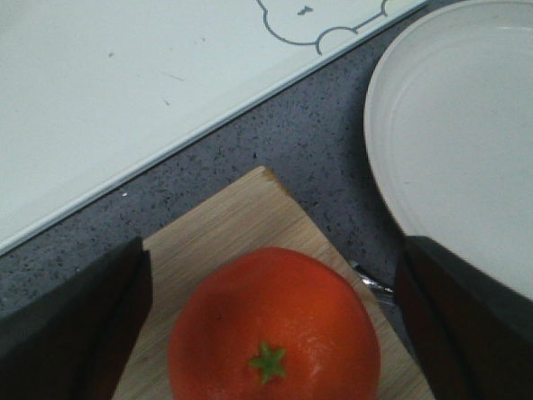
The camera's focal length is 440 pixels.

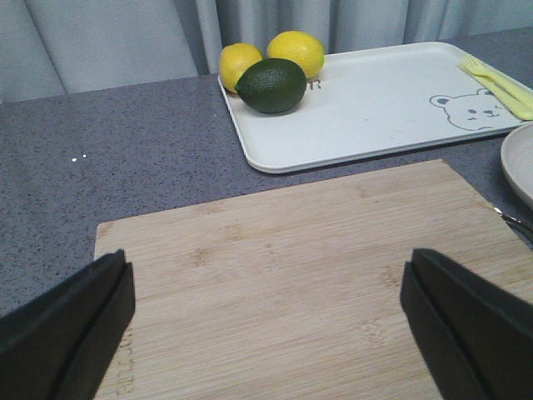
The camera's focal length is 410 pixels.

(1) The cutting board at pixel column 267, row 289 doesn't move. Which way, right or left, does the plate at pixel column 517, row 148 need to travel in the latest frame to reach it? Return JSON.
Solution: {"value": "left"}
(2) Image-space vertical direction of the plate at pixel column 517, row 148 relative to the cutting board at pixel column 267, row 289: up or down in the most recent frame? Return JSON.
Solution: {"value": "up"}
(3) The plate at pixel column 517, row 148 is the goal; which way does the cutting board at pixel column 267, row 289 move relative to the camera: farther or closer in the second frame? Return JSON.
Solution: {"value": "farther"}
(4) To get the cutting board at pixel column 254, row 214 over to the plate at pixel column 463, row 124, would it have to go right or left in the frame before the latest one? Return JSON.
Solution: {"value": "right"}
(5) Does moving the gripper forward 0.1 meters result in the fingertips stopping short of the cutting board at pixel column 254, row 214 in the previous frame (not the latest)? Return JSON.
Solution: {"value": false}
